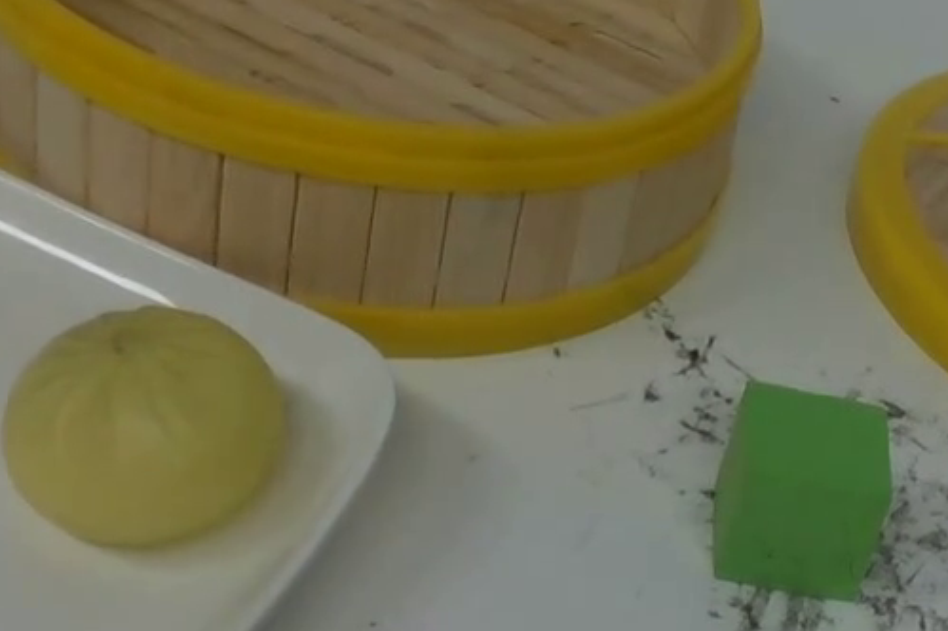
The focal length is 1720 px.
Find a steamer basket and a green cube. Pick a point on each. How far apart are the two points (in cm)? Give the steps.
Steamer basket: pixel (360, 27), depth ≈ 51.7 cm
Green cube: pixel (806, 483), depth ≈ 38.9 cm
Difference in the image plane ≈ 18.0 cm
Depth difference = 51.7 − 38.9 = 12.8 cm
Straight-line distance = √(difference in the image plane² + depth difference²) = √(18.0² + 12.8²) = 22.1 cm
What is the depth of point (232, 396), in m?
0.360
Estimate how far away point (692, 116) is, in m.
0.452
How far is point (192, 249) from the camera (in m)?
0.426
